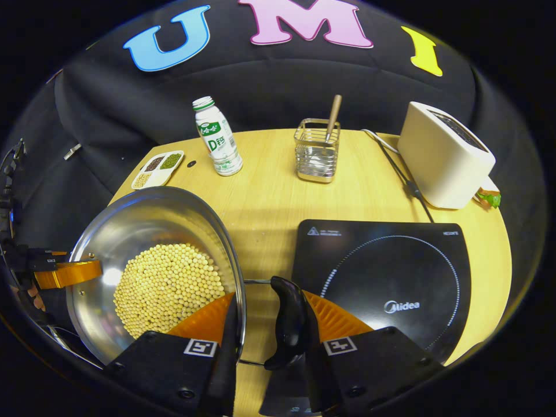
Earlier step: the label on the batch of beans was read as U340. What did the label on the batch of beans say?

The label on the batch read U340.

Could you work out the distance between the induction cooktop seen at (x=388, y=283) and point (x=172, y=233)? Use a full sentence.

A straight line from the induction cooktop seen at (x=388, y=283) to point (x=172, y=233) would be 10.9 inches long.

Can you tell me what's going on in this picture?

A wide-angle view shows a robot gripper over a light wooden table, by a metal pan of pale round beans and a black Midea cooktop, with colourful letters on a dark cloth behind.

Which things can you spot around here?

I can see a metal pan of beans, a black cooktop, a white and green bottle, a wire basket, a white toaster-like appliance, a small divided tray and colourful letters.

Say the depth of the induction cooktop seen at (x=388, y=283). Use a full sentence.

The depth of the induction cooktop seen at (x=388, y=283) is 7.3 inches.

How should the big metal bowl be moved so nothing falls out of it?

Grip it firmly by its rim or handle and keep it level so the small round beans inside don't spill.

